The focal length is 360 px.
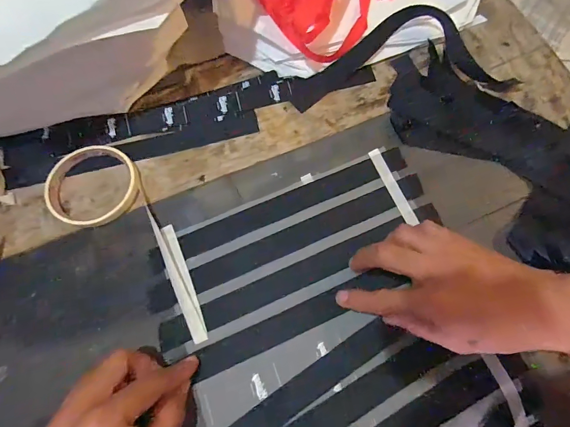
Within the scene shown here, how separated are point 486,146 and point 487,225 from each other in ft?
0.290

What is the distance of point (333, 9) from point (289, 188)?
23.5cm

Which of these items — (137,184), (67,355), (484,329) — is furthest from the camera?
(137,184)

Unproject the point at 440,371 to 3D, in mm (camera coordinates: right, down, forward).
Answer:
(140, 139, 321)

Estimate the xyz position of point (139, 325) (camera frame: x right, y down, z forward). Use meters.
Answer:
(-0.132, 0.101, 0.361)

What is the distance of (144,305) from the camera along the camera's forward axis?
1.204 feet

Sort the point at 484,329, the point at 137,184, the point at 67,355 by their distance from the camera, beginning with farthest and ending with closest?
the point at 137,184, the point at 67,355, the point at 484,329

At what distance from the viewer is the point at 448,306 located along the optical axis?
28.0 centimetres

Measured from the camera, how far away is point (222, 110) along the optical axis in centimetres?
42.0

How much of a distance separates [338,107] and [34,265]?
1.149 feet

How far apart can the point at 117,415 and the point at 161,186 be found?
0.684 feet

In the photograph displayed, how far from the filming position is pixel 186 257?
0.376 m

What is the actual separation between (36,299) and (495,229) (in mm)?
451

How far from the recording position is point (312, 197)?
0.387 metres

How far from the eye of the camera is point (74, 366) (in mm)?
356

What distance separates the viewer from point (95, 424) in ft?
0.860

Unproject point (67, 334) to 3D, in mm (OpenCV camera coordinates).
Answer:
(-197, 109, 367)

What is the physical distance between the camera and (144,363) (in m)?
0.315

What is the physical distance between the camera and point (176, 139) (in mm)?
413

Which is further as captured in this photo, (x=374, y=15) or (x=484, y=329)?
(x=374, y=15)

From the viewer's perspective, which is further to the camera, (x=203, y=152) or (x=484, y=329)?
(x=203, y=152)

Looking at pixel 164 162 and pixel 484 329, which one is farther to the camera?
pixel 164 162

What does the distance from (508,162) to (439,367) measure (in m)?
0.223
